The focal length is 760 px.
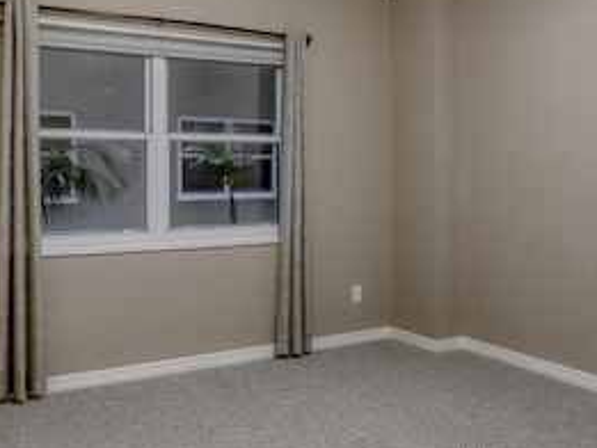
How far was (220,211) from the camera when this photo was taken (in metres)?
4.85

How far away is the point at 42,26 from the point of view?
4006mm

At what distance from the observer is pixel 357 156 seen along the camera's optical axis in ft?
16.5

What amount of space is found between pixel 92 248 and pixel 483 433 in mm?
2263

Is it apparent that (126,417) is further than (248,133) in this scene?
No

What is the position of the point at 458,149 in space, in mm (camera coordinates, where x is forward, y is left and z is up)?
(4821, -1040, 485)

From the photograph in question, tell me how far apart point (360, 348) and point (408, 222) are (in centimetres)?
88

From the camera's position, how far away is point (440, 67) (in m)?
4.74

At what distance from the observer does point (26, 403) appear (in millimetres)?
3946

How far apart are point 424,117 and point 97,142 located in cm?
203

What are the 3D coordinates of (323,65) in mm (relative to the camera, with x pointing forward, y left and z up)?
(4864, -170, 1039)

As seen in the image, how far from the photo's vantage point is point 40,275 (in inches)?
156

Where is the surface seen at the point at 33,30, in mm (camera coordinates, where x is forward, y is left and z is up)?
(3835, 1327, 979)

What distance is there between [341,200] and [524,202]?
47.8 inches

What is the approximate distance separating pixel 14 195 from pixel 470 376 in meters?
2.62

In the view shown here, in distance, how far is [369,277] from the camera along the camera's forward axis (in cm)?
516

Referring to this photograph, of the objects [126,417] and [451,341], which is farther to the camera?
[451,341]

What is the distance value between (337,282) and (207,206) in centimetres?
100

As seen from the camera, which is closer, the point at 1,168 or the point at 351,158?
the point at 1,168

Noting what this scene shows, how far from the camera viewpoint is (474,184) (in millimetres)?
4721

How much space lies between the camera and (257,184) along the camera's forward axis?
16.2 feet
